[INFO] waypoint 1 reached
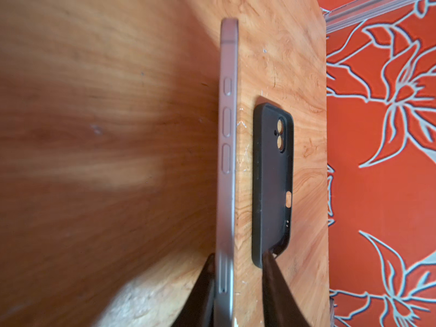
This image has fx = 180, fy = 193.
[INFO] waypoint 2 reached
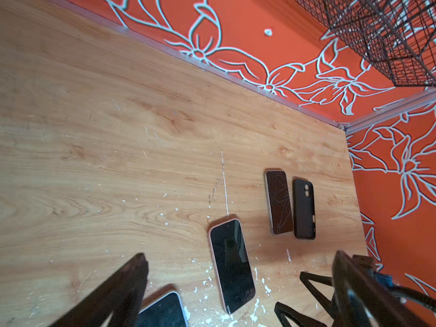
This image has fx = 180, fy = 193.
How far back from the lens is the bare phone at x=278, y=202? 456mm
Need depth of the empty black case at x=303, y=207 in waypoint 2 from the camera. 495mm
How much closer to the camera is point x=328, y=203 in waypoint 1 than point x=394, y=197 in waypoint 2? 94mm
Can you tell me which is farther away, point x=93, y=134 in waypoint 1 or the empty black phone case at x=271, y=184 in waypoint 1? The empty black phone case at x=271, y=184 in waypoint 1
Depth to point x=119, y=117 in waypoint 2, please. 350mm
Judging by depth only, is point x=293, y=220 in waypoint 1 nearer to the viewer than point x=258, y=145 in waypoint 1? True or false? False
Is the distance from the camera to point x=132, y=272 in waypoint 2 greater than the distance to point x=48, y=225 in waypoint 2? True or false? False
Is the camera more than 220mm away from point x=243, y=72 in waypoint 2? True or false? True
